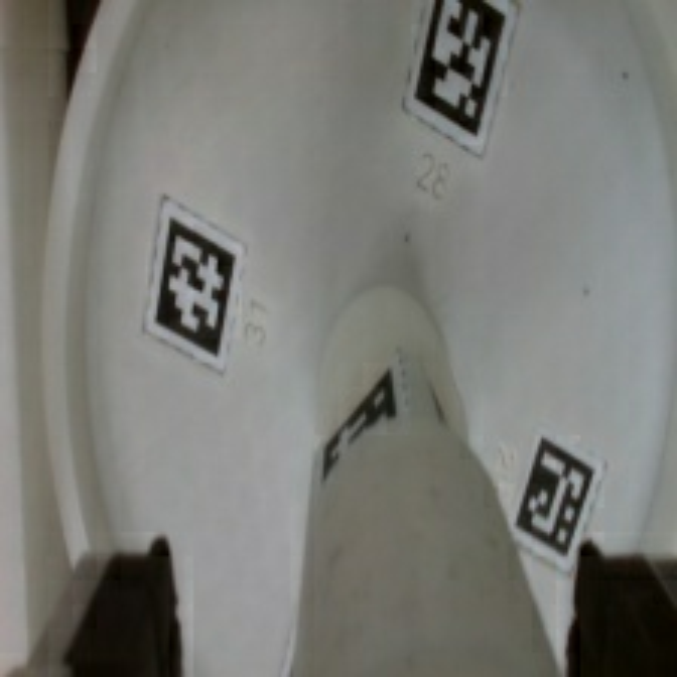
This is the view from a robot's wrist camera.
1. Verify: point <551, 134> has smaller depth from the camera than point <258, 651>.
Yep
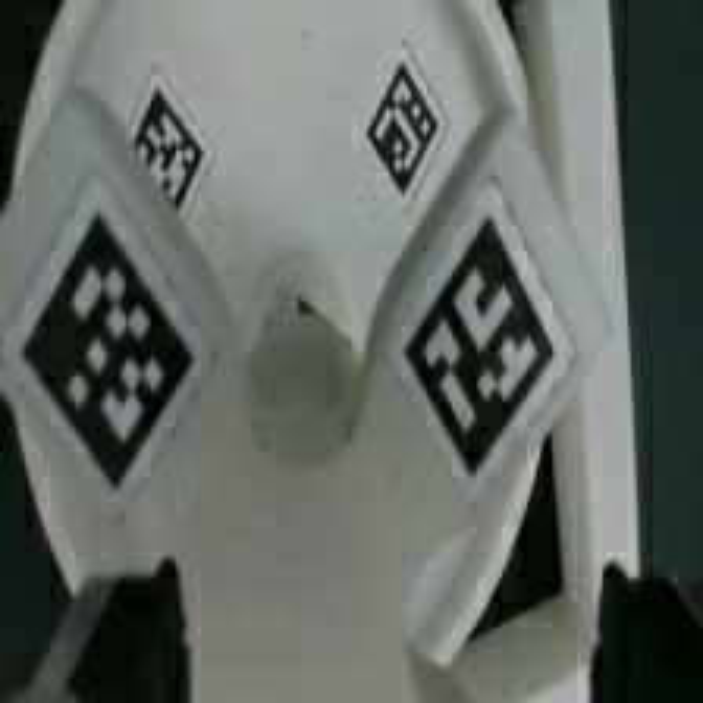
2. Verify: point <506, 268> has smaller depth from the camera than point <541, 136>.
Yep
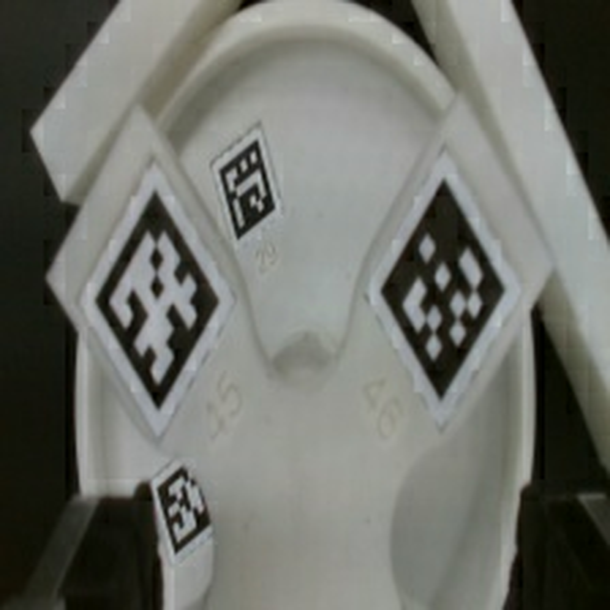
3. Verify: point <238, 281> has smaller depth from the camera than point <290, 202>.
Yep
